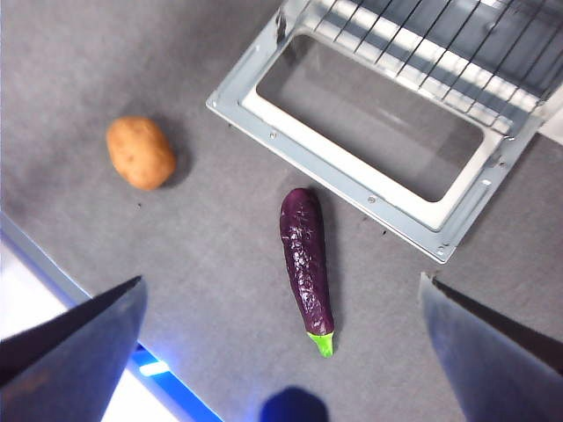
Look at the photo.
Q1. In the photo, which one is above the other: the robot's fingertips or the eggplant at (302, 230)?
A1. the eggplant at (302, 230)

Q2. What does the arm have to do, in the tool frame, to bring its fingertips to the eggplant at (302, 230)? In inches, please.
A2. 1 to the right, 4 down, 10 forward

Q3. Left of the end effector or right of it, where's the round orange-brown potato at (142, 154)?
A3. left

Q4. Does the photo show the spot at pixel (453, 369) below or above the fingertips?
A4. below

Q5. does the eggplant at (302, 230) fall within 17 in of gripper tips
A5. yes

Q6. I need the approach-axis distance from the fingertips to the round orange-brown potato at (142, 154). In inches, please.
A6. 12

